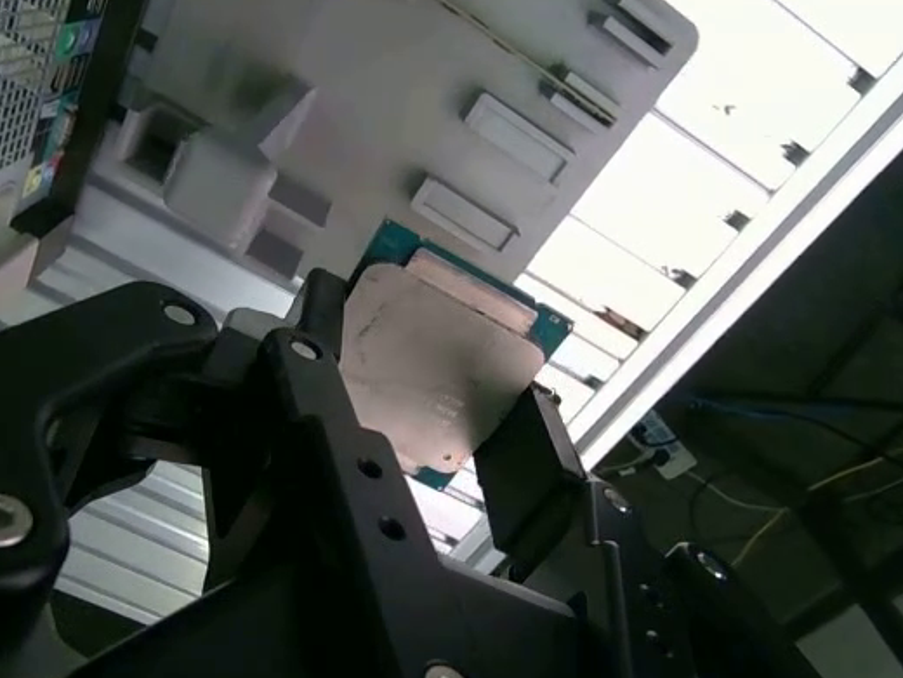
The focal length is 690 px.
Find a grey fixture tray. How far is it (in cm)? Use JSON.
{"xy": [346, 82], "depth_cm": 33.2}
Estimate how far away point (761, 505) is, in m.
1.479
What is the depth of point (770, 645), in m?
0.099
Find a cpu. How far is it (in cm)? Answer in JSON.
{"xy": [435, 353], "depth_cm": 14.5}
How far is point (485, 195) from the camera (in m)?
0.356
